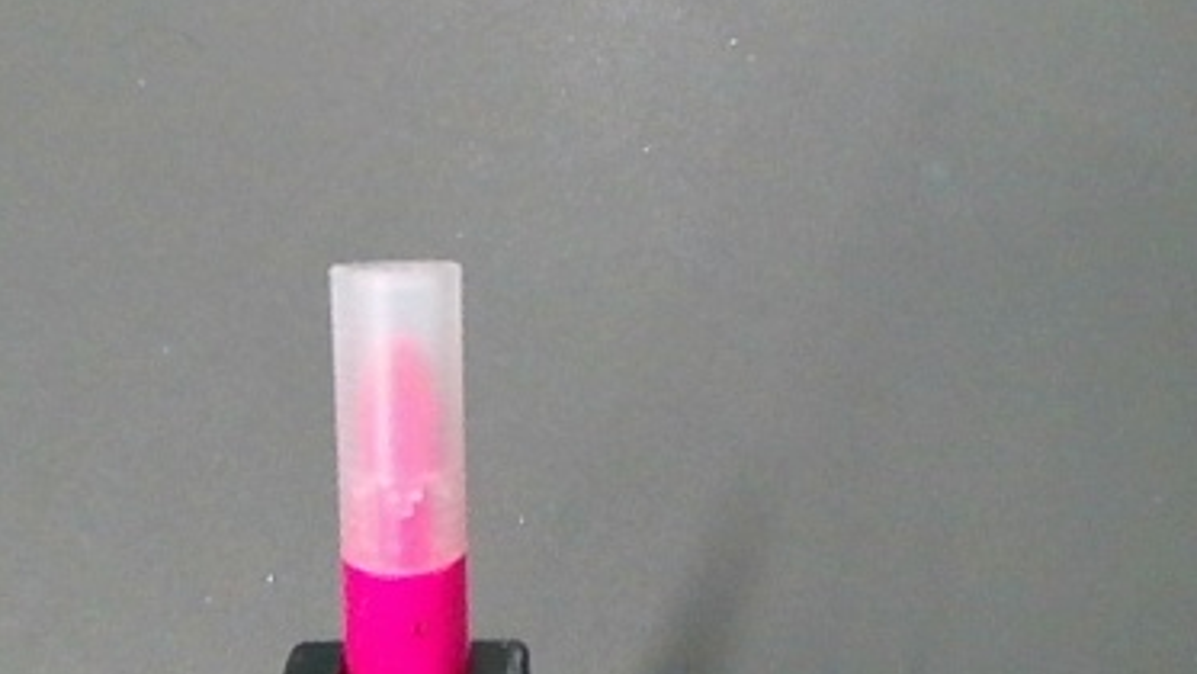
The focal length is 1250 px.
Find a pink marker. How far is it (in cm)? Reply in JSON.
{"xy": [393, 306], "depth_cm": 14.3}
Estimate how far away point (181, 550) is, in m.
0.294
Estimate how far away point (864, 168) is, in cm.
35.4
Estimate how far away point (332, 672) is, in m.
0.153
